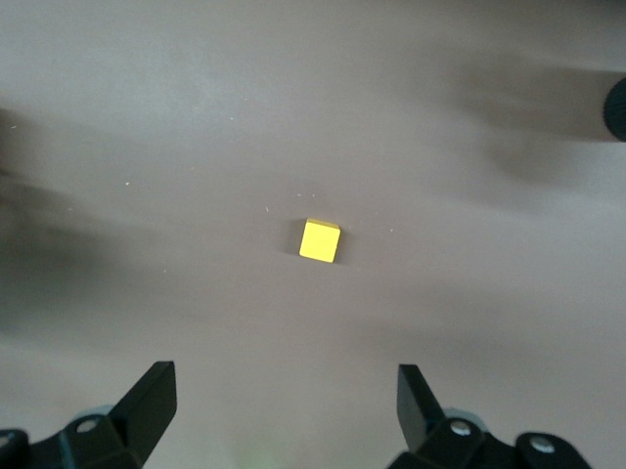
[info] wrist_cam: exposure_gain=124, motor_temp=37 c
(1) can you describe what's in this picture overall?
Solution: a small yellow block sits near the middle of a plain grey surface. two black gripper fingers poke in from the bottom corners, and a dark rounded object is partly visible at the right edge. there are soft shadows and a few tiny pale specks on the surface.
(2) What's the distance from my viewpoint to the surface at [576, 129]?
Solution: 54.7cm
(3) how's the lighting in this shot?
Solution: fairly dim and uneven, with soft shadows
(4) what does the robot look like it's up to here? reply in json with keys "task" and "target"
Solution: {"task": "probably reaching to pick something up", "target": "yellow block"}
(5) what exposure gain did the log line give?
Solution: the log gives an exposure gain of 124.
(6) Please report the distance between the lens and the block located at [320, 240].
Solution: 55.2cm
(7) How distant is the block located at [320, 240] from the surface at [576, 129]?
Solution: 40.8cm
